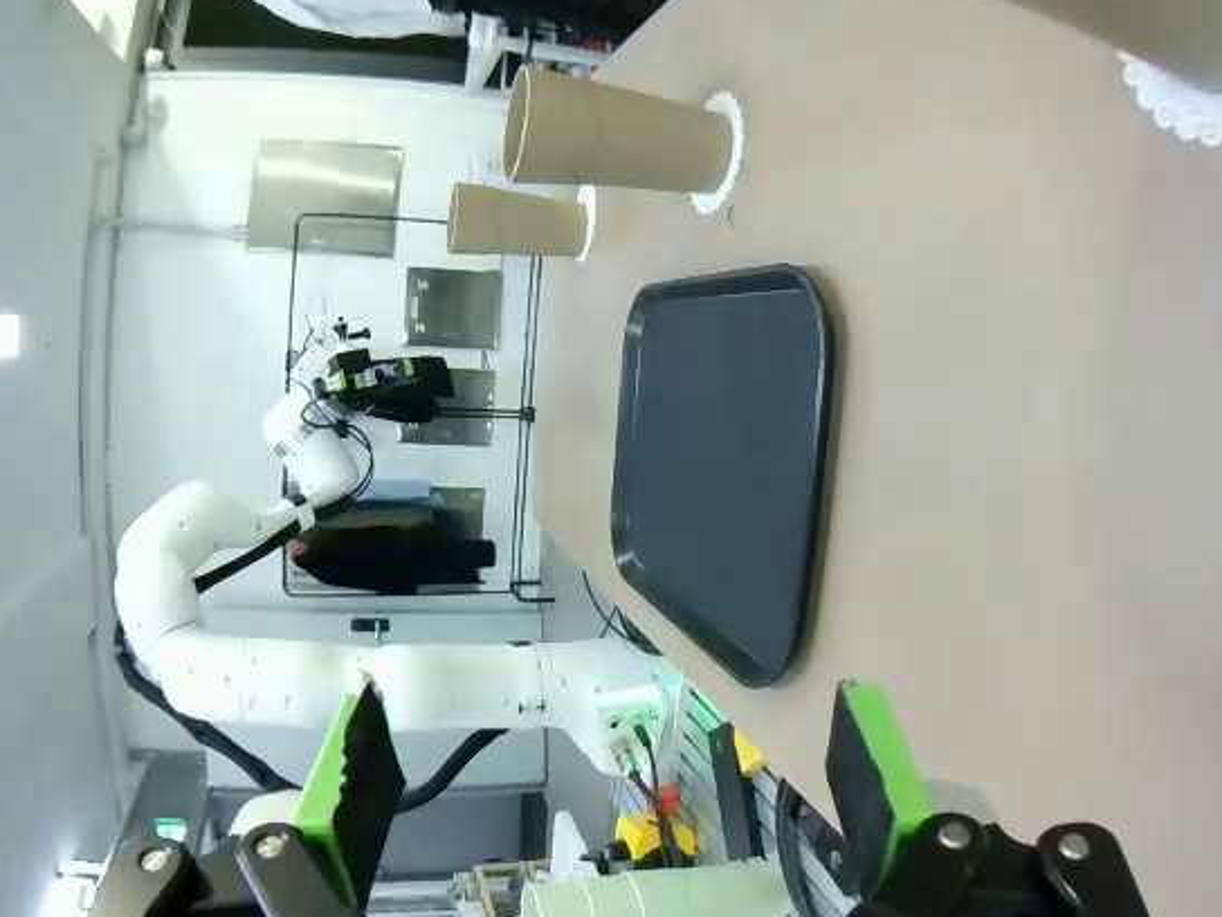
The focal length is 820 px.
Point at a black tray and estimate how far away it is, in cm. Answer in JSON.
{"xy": [728, 358], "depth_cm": 56.4}
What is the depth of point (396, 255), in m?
4.053
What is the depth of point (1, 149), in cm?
227.4
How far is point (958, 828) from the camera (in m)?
0.091
